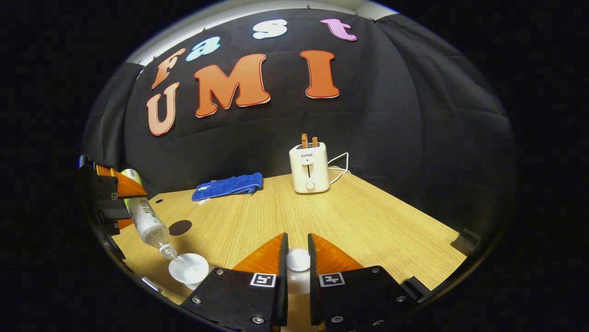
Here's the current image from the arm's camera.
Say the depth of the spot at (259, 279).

64 mm

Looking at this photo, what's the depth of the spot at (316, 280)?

66 mm

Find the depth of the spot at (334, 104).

627 mm

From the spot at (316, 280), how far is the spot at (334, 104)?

735 mm

